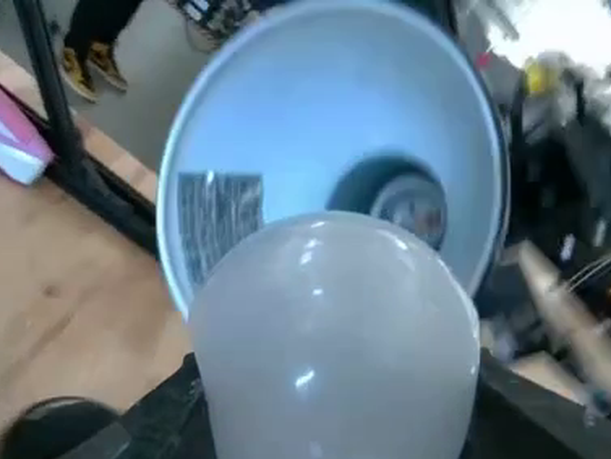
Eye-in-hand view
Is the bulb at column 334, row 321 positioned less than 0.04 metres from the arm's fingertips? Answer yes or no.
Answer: Yes.
